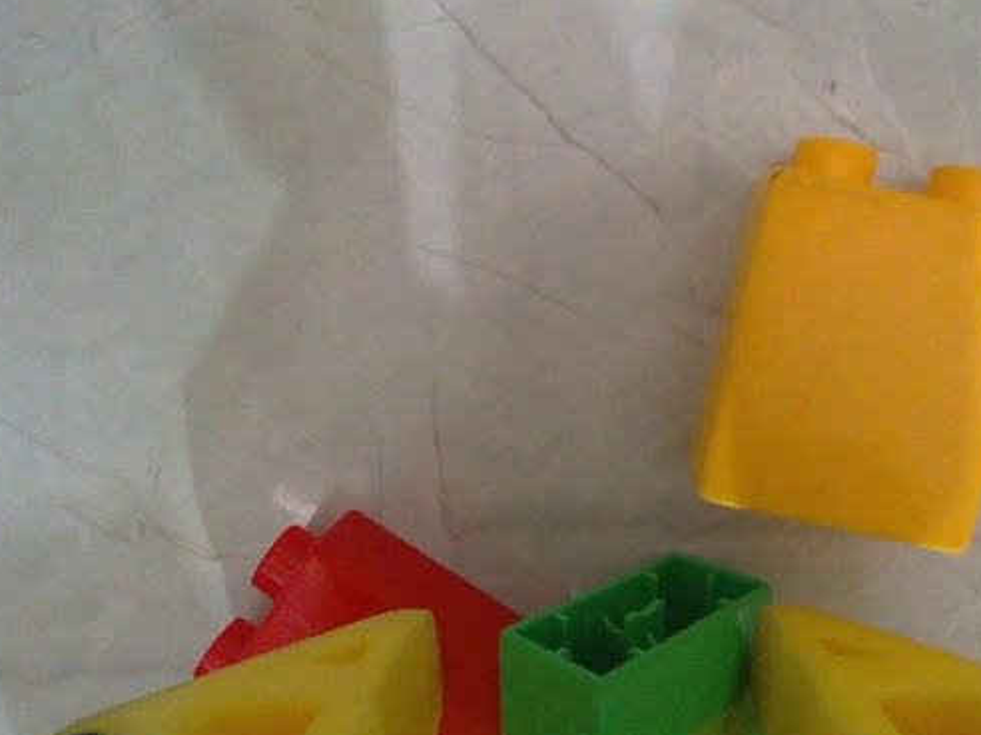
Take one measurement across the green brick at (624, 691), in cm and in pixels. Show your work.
Actual size: about 2.9 cm
Opposite edges: (503, 691), (746, 691)
Size in pixels = 746 - 503 = 243 px
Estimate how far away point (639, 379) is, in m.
0.103
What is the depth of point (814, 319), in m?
0.086
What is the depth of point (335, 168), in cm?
10.2
